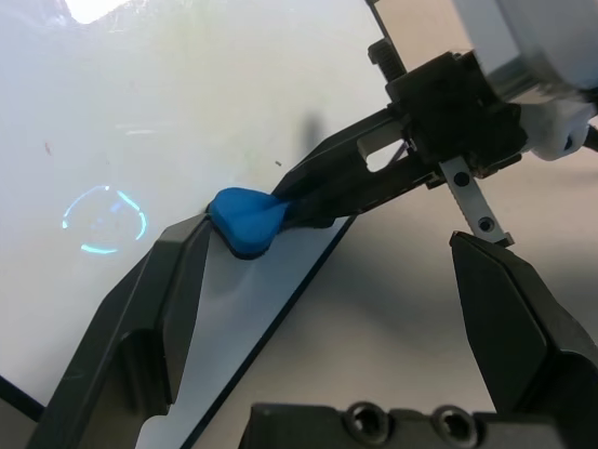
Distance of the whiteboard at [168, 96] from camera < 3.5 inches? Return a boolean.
false

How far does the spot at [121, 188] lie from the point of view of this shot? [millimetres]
192 millimetres

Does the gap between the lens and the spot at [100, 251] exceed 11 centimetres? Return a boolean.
true

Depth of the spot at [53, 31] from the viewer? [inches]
7.1 inches

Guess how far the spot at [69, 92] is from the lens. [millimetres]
183 millimetres

